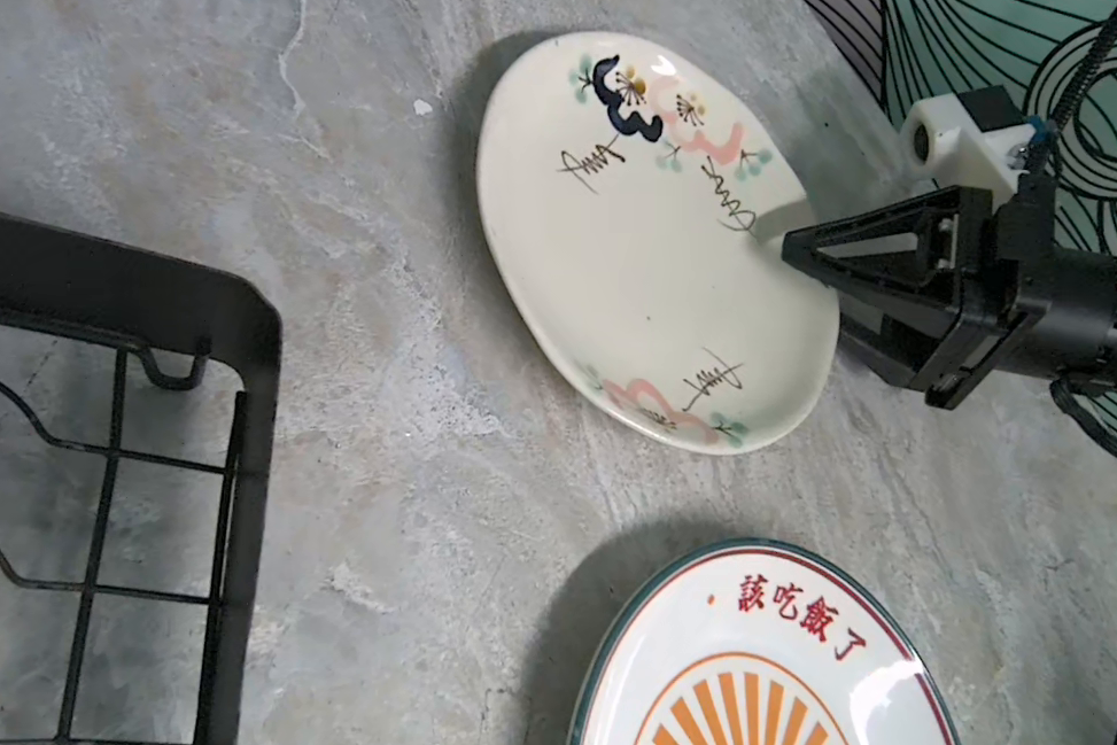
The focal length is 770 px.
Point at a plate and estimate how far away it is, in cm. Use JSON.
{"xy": [641, 201], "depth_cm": 37.2}
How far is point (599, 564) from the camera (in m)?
0.30
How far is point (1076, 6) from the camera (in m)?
0.48
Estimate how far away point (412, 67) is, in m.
0.34
